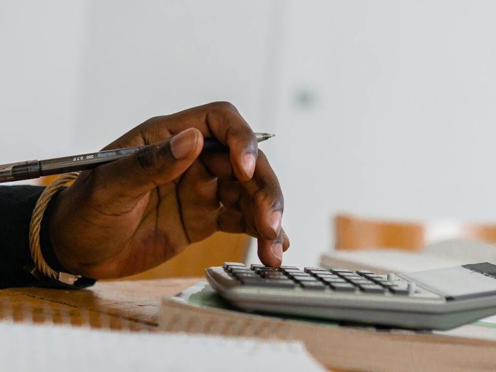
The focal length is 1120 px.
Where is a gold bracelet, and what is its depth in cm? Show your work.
Location: (38, 227)
Edges: (46, 276), (58, 176)
Span in pixels = √((58 − 46)² + (276 − 176)²) = 101 px
True span ≈ 5.5 cm
Depth = focal length × true span / span in pixels = 1120 × 5.5 / 101 = 61.0 cm
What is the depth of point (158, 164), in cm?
53.6
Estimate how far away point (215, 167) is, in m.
0.64
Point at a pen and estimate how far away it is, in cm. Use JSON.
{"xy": [78, 161], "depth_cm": 56.3}
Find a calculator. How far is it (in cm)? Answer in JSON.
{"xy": [378, 292], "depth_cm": 46.5}
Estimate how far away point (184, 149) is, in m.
0.53
